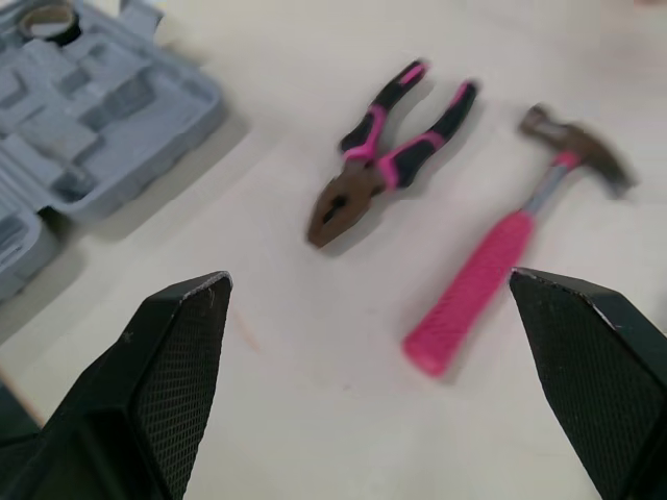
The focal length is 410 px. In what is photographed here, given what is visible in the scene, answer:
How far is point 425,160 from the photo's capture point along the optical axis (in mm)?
226

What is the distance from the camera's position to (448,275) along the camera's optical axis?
201mm

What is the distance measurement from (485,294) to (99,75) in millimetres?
272

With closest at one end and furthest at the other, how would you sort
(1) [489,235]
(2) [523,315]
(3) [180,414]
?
(3) [180,414], (2) [523,315], (1) [489,235]

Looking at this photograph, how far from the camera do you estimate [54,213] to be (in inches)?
8.89

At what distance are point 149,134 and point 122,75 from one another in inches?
2.05

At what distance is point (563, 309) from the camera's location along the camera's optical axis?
3.17 inches

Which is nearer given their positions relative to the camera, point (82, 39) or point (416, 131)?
point (416, 131)

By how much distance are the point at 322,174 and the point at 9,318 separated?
0.176 m

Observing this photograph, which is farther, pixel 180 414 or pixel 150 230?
pixel 150 230

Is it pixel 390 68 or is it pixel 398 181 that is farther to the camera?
pixel 390 68

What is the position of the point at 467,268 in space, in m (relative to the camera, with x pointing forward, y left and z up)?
(0.190, -0.061, -0.009)

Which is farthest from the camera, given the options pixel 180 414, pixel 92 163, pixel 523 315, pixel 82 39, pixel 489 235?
pixel 82 39

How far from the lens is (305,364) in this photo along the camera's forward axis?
0.186 m

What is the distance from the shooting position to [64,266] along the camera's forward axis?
0.211m

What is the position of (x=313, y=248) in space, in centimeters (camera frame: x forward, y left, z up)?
(21.2, 1.2, 0.0)

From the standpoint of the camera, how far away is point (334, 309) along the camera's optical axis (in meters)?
0.197

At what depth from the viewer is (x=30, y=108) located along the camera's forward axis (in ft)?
0.851

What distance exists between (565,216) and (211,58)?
24.4cm

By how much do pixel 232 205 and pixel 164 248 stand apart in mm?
43

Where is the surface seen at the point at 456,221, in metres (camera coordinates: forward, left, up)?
(0.213, -0.063, 0.014)

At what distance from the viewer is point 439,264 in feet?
0.668

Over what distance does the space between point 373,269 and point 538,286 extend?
118 millimetres
